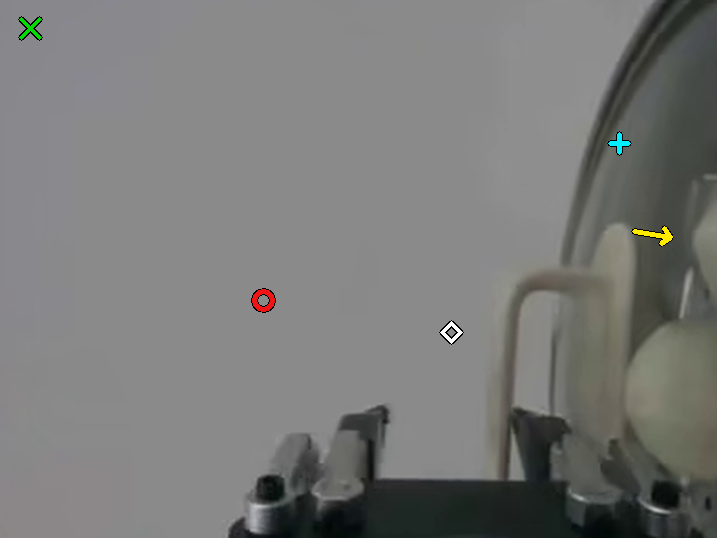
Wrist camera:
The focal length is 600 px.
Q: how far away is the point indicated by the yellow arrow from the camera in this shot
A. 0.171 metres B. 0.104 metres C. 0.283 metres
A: C
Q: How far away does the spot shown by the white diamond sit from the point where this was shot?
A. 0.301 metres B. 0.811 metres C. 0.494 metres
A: C
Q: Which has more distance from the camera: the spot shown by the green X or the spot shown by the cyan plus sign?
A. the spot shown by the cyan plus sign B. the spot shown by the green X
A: B
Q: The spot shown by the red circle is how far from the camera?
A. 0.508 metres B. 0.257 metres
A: A
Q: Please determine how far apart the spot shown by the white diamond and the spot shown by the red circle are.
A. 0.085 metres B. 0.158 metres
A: B
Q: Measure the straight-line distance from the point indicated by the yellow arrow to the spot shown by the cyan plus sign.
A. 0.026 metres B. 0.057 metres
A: B
